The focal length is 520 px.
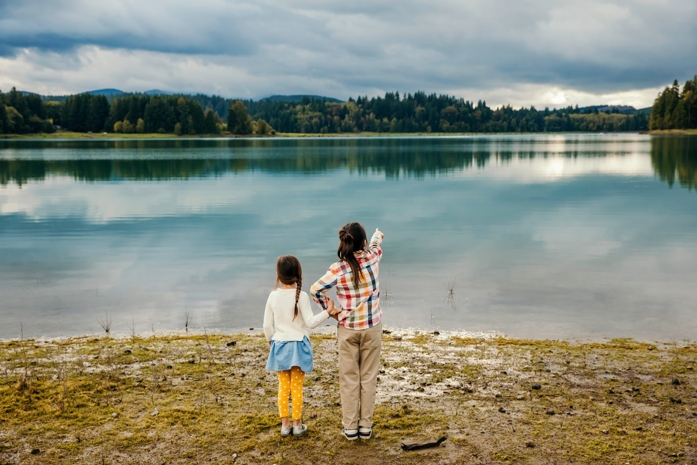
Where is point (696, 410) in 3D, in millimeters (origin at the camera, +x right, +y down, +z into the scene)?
(4561, 2327, 6875)

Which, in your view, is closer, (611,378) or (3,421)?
(3,421)

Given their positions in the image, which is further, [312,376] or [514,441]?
[312,376]

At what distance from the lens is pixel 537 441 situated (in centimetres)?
613

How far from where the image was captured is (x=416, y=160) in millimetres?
74062

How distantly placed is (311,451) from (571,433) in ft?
10.2

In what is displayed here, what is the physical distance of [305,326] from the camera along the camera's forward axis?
649 centimetres

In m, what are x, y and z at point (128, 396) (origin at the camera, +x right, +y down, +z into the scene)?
(-3.15, 2.34, 7.51)

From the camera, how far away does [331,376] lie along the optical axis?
8.34m

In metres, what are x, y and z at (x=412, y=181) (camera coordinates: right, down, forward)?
(5.79, -4.61, 47.19)

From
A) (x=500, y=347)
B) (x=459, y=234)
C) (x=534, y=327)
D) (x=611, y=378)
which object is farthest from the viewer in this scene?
(x=459, y=234)

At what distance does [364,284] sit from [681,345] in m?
7.56

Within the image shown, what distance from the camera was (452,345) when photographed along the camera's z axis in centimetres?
1005

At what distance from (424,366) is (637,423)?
3.25 metres

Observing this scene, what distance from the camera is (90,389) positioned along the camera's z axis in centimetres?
770

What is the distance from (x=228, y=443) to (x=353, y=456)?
4.91ft

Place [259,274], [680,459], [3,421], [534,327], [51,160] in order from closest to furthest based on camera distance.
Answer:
[680,459]
[3,421]
[534,327]
[259,274]
[51,160]

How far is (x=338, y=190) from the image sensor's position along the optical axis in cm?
4134

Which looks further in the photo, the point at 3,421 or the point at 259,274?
the point at 259,274

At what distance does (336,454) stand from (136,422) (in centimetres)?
266

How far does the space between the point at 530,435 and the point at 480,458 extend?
0.86 m

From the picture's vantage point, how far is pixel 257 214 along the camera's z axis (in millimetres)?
30016

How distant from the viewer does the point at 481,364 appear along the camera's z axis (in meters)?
8.85
